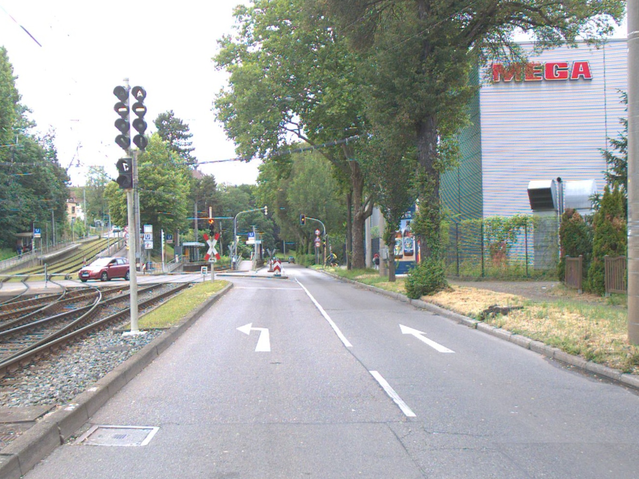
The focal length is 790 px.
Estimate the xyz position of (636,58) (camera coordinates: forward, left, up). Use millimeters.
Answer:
(11560, -4520, 2463)

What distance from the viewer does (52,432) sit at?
594 cm

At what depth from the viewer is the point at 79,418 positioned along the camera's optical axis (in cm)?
683

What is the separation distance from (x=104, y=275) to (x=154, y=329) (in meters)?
37.0

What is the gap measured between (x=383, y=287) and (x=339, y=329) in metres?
16.6

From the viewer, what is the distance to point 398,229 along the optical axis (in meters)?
34.7

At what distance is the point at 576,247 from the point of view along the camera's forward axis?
26613 millimetres

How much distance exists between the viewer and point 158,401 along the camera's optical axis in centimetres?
821

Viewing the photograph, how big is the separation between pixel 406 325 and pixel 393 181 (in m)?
16.8

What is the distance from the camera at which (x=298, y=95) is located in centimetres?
4676

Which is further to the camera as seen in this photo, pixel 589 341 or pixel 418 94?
pixel 418 94

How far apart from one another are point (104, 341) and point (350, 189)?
41252mm

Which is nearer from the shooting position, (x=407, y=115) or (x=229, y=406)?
(x=229, y=406)

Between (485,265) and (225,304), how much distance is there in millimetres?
17785

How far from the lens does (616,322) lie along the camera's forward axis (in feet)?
44.9

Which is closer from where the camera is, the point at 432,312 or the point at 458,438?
the point at 458,438

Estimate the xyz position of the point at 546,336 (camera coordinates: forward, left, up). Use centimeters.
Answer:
(1350, -383, -157)

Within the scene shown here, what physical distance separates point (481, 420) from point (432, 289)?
1724 centimetres

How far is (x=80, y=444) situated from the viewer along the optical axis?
6.23m

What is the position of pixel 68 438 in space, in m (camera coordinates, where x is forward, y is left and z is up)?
(6.35, 2.07, -1.56)

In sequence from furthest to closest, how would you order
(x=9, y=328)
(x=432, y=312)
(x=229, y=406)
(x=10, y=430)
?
1. (x=432, y=312)
2. (x=9, y=328)
3. (x=229, y=406)
4. (x=10, y=430)

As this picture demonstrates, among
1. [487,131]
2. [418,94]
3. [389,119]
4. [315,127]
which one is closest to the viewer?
[418,94]

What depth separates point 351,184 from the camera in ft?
171
